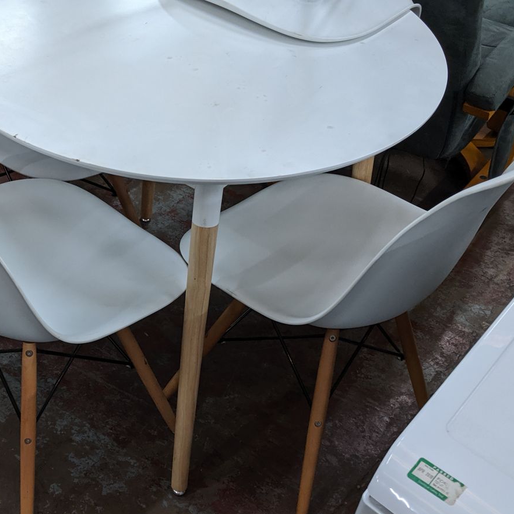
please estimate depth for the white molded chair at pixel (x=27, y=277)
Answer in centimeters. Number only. 168.1
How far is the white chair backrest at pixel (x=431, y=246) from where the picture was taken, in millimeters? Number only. 1512
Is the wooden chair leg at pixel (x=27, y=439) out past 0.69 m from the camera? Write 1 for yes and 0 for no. 1
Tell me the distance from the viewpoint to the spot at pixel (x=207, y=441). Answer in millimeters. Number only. 1949
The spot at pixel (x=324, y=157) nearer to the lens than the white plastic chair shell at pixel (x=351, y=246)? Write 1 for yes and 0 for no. 1
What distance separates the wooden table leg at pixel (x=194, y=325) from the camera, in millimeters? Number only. 1660
